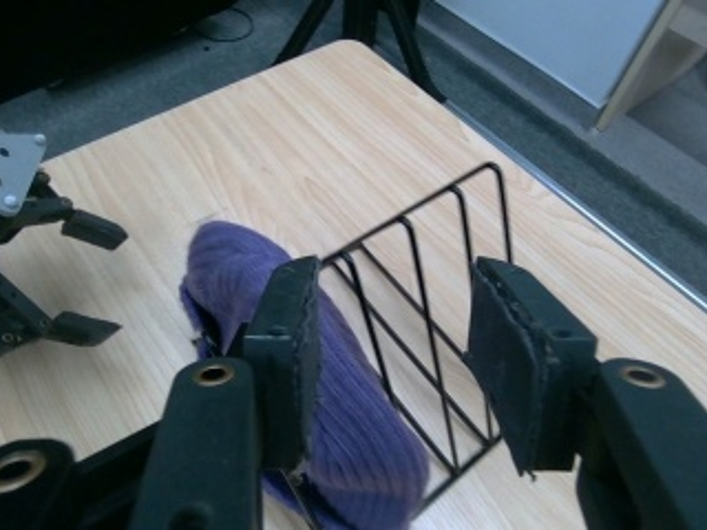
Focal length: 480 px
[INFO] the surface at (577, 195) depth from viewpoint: 126.2 cm
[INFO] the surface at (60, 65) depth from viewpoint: 132.2 cm
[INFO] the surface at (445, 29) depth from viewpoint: 163.6 cm
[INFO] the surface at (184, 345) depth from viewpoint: 36.2 cm
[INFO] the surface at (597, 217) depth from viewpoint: 122.0 cm
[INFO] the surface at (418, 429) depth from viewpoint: 33.2 cm
